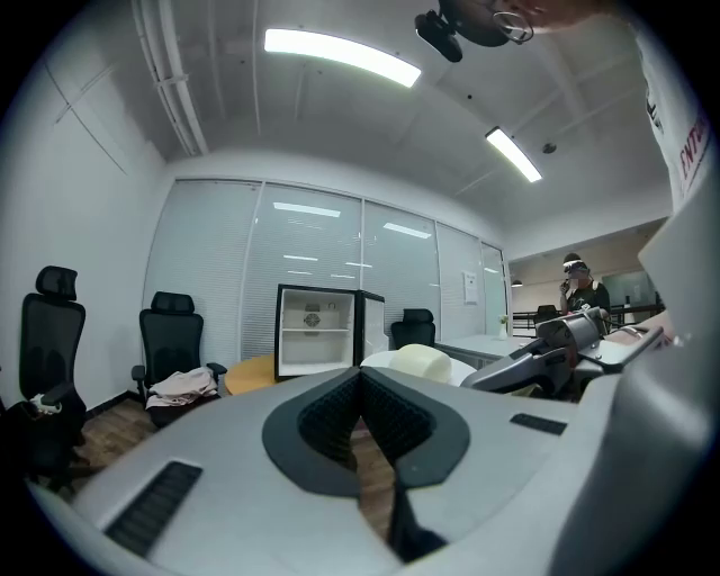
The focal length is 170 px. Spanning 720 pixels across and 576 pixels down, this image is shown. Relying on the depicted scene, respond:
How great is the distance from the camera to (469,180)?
2.577 metres

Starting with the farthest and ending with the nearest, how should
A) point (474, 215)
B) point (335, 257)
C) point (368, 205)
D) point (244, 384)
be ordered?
point (474, 215)
point (368, 205)
point (335, 257)
point (244, 384)

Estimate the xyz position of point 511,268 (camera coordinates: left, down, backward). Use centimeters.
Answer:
(-324.6, -37.9, -293.3)

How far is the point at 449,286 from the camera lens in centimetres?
209.7

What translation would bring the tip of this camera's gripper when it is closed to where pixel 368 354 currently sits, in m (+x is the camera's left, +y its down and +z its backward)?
(-0.035, 0.311, -0.744)

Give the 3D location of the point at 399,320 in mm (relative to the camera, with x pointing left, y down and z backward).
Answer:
(-418, 361, -1742)

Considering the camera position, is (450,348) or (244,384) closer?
(244,384)

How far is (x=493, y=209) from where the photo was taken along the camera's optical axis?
297.3 centimetres

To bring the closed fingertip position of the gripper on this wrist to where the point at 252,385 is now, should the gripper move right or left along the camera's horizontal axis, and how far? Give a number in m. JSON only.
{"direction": "left", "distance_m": 0.500}

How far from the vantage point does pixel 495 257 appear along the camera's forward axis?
2.818 metres

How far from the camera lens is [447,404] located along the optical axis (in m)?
0.060

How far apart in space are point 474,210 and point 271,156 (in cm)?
331.0

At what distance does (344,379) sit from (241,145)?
2554 millimetres

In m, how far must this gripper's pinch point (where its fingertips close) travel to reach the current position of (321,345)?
0.958

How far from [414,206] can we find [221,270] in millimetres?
2308

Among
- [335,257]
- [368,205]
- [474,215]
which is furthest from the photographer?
[474,215]

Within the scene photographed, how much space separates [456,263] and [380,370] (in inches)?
100.06

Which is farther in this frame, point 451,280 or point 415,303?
point 451,280

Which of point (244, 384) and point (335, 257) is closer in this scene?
point (244, 384)

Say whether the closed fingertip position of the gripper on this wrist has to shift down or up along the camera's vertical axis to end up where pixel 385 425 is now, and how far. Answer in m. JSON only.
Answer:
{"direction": "down", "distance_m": 0.024}

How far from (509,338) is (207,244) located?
11.097 ft

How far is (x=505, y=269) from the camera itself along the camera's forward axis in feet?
9.327

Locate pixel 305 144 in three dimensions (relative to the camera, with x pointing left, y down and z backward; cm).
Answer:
(67.6, -174.8, -168.2)

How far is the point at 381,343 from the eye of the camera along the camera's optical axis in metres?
1.096

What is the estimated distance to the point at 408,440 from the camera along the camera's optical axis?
6.2 cm

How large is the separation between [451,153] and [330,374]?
3.472 meters

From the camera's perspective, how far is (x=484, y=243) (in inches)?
105.16
